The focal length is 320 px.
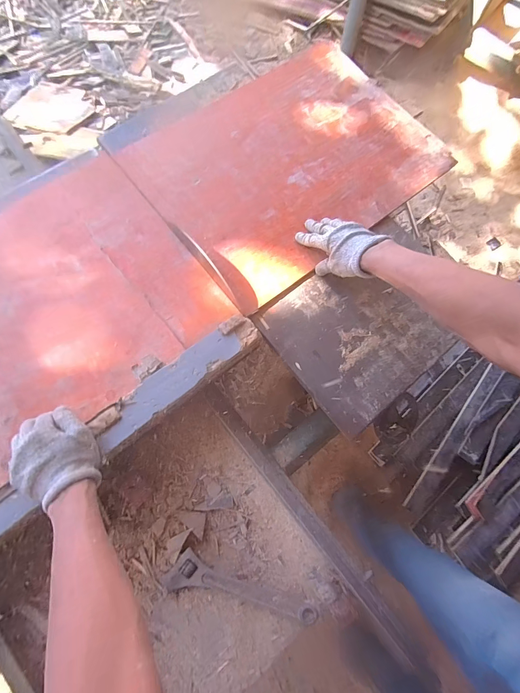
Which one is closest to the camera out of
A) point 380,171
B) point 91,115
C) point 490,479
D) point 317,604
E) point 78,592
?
point 78,592

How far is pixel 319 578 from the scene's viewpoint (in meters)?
0.55

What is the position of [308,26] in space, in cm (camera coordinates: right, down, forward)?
(26.0, -170.7, 170.5)

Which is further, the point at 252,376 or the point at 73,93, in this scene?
the point at 73,93

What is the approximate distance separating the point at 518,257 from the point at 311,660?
6.460ft

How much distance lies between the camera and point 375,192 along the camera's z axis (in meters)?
0.68

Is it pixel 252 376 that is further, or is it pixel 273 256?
pixel 252 376

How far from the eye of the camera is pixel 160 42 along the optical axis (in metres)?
1.77

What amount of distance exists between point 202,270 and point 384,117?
22.22 inches

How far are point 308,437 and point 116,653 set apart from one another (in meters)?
0.45

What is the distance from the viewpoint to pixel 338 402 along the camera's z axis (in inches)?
22.42

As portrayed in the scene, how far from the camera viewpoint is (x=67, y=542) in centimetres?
35.5

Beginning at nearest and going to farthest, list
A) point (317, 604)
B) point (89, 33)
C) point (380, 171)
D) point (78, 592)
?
point (78, 592), point (317, 604), point (380, 171), point (89, 33)

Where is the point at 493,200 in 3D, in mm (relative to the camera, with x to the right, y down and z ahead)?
(1251, -780, 1707)

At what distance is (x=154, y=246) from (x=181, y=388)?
11.01 inches

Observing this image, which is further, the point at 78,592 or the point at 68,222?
the point at 68,222

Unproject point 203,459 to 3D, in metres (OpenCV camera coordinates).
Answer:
(-0.103, 0.208, 0.588)

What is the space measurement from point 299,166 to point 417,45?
152.4 centimetres

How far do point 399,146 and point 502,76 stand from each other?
4.637 ft

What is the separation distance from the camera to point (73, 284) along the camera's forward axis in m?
0.58

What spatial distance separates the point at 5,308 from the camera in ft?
1.84

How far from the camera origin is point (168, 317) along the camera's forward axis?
572mm

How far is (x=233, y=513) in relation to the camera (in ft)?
1.89
